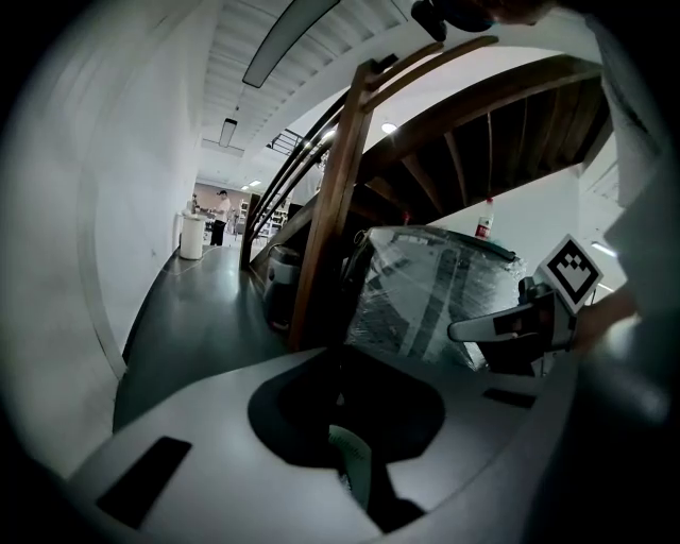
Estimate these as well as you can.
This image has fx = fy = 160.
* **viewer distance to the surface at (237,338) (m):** 1.10
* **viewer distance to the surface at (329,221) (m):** 0.91
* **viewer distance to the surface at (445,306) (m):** 0.48
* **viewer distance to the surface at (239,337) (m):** 1.12
